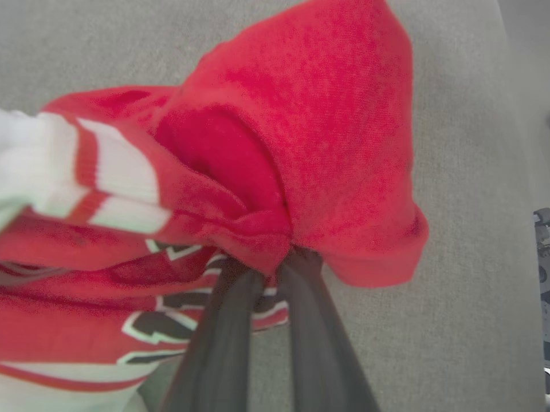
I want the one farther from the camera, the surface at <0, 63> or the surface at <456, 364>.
the surface at <0, 63>
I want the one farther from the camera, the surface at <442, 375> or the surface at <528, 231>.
the surface at <528, 231>
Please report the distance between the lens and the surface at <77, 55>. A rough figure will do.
20 cm
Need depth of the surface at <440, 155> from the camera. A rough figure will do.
20 cm
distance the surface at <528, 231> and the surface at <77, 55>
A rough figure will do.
34 cm
